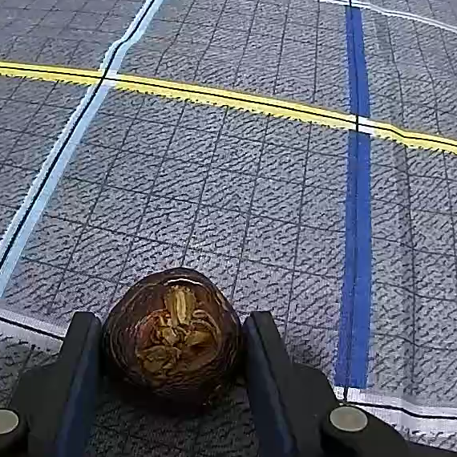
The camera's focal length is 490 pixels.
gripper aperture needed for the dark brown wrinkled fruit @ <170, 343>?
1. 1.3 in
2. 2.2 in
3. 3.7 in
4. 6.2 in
1.
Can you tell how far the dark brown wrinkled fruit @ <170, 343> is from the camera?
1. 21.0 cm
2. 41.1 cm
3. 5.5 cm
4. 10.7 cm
4.
